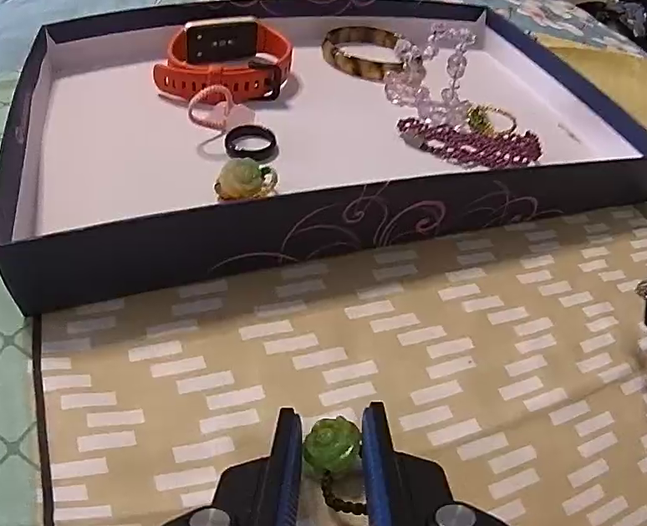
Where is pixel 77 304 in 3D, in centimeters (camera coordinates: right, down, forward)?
(-8.0, 1.3, 15.3)

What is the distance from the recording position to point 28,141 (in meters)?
0.19

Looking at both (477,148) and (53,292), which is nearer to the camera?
(53,292)

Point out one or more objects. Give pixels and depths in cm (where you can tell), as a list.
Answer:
- black ring [251,140]
- tortoiseshell bangle [363,49]
- green rose-shaped ring [328,447]
- dark blue tray [323,246]: 17.5 cm
- yellow-green flower ring [245,181]
- clear bead bracelet [428,71]

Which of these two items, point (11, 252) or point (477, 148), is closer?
point (11, 252)

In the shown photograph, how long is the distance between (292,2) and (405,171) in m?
0.15

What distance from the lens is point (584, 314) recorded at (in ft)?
0.58

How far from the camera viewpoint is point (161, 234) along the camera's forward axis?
0.477 feet

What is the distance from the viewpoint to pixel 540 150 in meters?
0.24

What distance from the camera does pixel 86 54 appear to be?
10.11 inches

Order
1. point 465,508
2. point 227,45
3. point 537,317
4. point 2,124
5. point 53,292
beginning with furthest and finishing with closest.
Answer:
point 227,45 → point 2,124 → point 537,317 → point 53,292 → point 465,508

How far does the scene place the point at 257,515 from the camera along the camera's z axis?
8.1 centimetres

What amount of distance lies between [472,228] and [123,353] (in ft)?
0.45

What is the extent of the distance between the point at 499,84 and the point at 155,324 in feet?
0.86

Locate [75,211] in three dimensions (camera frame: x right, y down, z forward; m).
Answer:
(-0.095, -0.021, 0.182)

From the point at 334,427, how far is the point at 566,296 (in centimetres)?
11.2

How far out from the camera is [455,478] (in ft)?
0.42

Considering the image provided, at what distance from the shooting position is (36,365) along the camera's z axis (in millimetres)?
136
